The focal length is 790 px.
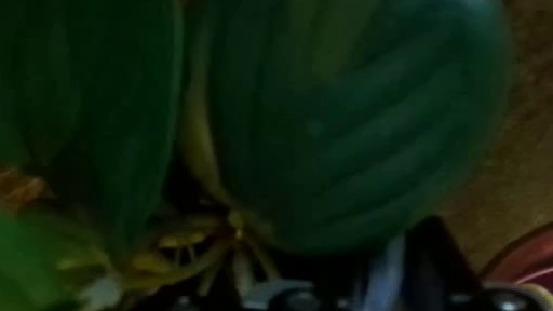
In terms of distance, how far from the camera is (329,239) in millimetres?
157

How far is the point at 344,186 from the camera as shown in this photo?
0.510 ft

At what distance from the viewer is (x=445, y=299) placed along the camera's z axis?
14.6 centimetres

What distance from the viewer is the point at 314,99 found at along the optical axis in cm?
15.5

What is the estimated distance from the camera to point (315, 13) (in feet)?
0.503

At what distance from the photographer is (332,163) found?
0.155 meters

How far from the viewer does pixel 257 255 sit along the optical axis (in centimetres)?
16.4

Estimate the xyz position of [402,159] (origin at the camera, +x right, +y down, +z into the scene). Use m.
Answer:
(0.024, 0.001, 0.154)

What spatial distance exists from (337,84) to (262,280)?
4.3 centimetres

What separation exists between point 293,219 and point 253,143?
0.017m

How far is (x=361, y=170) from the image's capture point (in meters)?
0.155

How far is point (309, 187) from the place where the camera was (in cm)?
15.7

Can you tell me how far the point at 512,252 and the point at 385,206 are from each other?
0.288 metres

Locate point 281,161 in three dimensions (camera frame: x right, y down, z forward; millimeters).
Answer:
(1, 1, 157)

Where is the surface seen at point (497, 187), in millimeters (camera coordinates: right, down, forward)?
(113, 17, 415)
